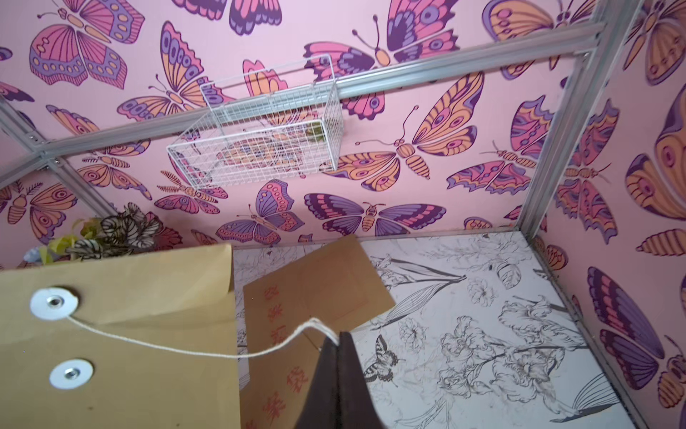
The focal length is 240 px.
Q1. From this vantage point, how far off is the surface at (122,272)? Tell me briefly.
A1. Maybe 17.6 centimetres.

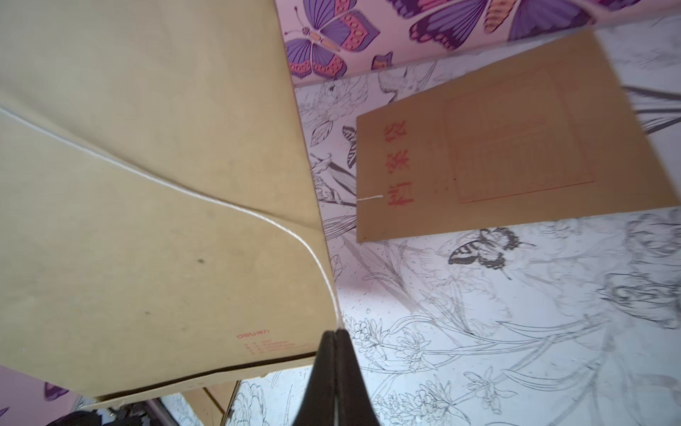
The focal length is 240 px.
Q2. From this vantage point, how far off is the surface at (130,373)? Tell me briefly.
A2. Maybe 19.4 centimetres.

